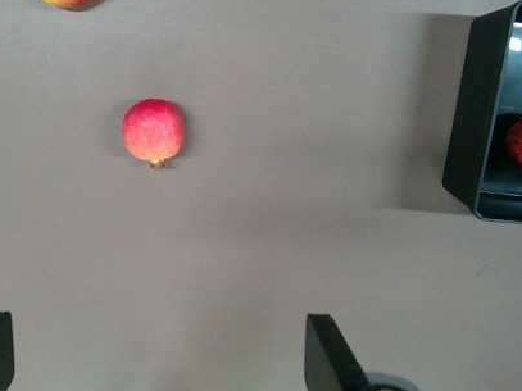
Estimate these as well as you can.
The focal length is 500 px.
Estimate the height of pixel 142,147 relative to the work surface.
0.064 meters
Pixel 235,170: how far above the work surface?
0.000 meters
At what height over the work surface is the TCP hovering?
0.498 meters
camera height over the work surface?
0.648 meters
